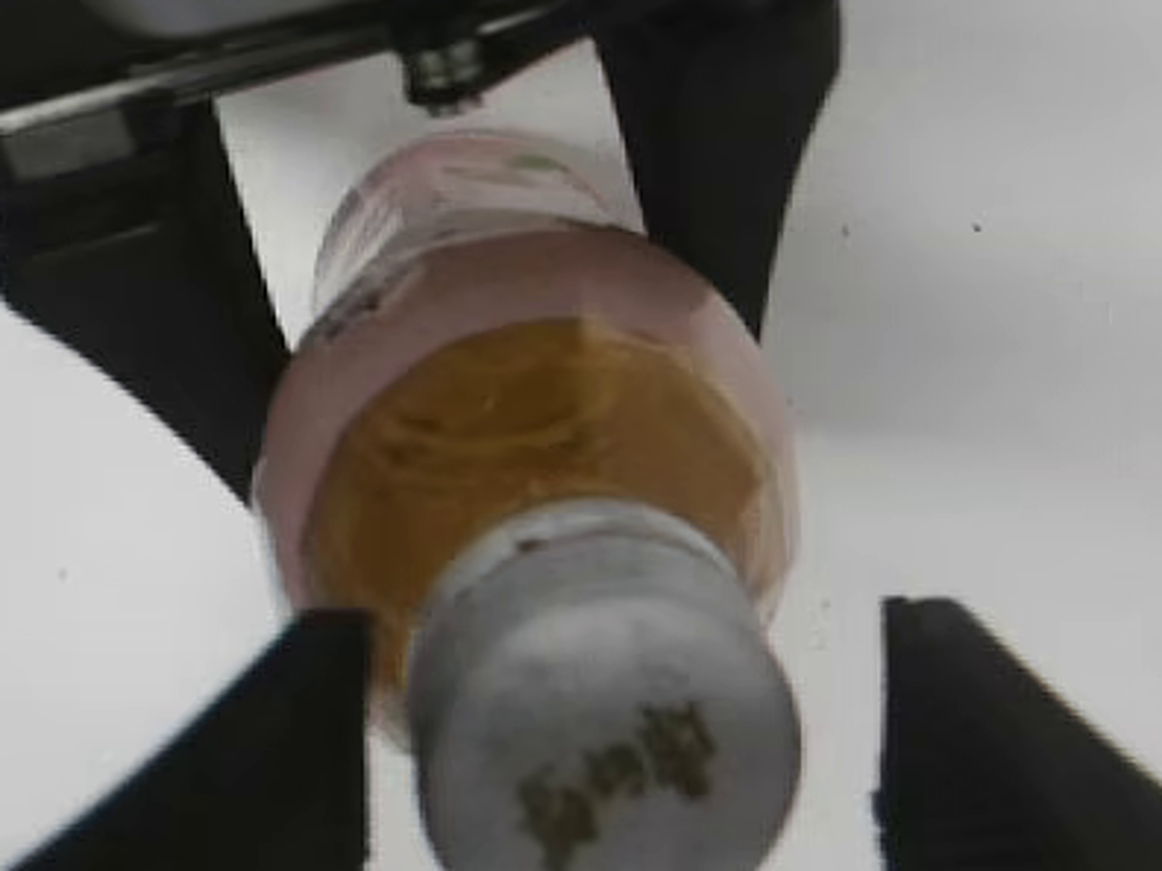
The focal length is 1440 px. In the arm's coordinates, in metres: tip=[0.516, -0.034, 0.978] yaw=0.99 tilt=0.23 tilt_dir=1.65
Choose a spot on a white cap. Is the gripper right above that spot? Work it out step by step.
White cap: at (600, 743)
Going straight down, the gripper lands at: (636, 715)
Gap right in the picture ≈ -0.006 m
Gap up in the picture ≈ 0.007 m
Picture right, in the arm's axes = (cos(yaw), sin(yaw)) = (cos(0.99), sin(0.99)) = (0.549, 0.836)
Picture up, in the arm's axes = (-sin(yaw), cos(yaw)) = (-0.836, 0.549)
Move = gap right · picture right + gap up · picture up = -0.006 · (0.549, 0.836) + 0.007 · (-0.836, 0.549) = (-0.009, -0.001) m
Goal = tip + move = (0.516, -0.034) + (-0.009, -0.001) = (0.507, -0.035) m
Distance to move = √((-0.009)² + (-0.001)²) = 0.009 m
Lined up (within 0.02 m)? 0.009 < 0.02, so yes
